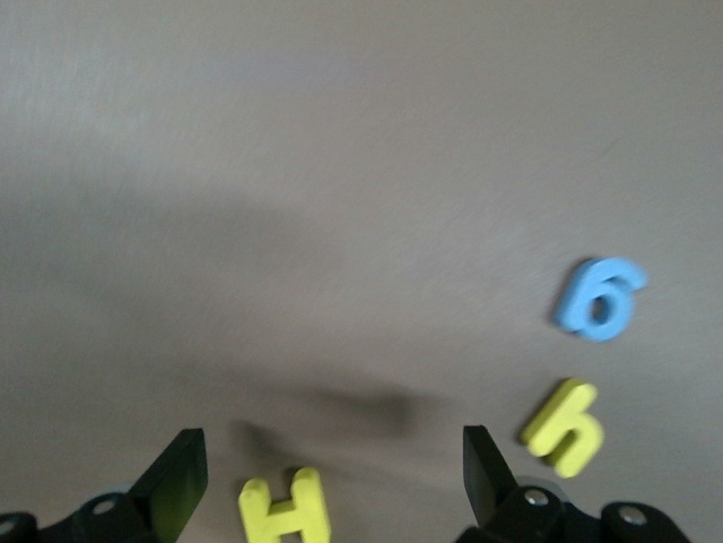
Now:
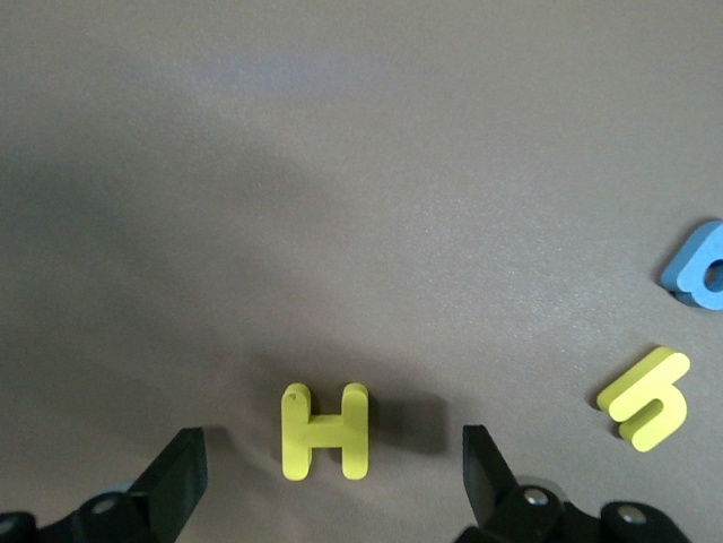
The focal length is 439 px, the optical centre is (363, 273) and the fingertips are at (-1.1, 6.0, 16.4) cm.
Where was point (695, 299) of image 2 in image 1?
[588, 332]
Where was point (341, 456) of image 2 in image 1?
[301, 537]
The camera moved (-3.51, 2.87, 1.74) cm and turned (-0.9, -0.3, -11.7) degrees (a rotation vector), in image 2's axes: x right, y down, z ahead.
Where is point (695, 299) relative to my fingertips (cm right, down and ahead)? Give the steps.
Match in image 1: (588, 332)
Lens distortion: small
Corrected for the turn = (588, 332) rotated by (0.9, 0.3, 11.7) degrees = (574, 370)
Shift in x = 574 − 695 = -121 px
Pixels from centre = 574 − 363 = 211 px
Depth = (focal length × move right − pixels from centre × move ahead) / shift = (439 × (-3.51) − 211 × 1.74) / (-121) = (-1540.89 − 367.14) / (-121) = -1908.03 / (-121) = 15.8 cm
Right of the camera ≈ 12.1 cm
Down from the camera ≈ 0.9 cm
From the fingertips = (right, down, depth) − fingertips = (12.1, 0.9, 15.8) − (-1.1, 6.0, 16.4) = (13.2, -5.1, -0.6) cm
Between the fingers? no
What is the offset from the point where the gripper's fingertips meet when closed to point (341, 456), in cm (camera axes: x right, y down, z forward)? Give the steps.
Match in image 1: (301, 537)
Lens distortion: small
Corrected for the turn = (301, 537) rotated by (0.9, 0.3, 11.7) degrees = (253, 510)
Shift in x = 253 − 341 = -88 px
Pixels from centre = 253 − 363 = -110 px
Depth = (focal length × move right − pixels from centre × move ahead) / shift = (439 × (-3.51) − (-110) × 1.74) / (-88) = (-1540.89 − (-191.4)) / (-88) = -1349.49 / (-88) = 15.3 cm
Right of the camera = (x − centre x) × depth / focal length = (341 − 363) × 15.3 / 439 = -0.8 cm
Down from the camera = (y − centre y) × depth / focal length = (456 − 273) × 15.3 / 439 = 6.4 cm
From the fingertips = (right, down, depth) − fingertips = (-0.8, 6.4, 15.3) − (-1.1, 6.0, 16.4) = (0.3, 0.4, -1.1) cm
Between the fingers? yes
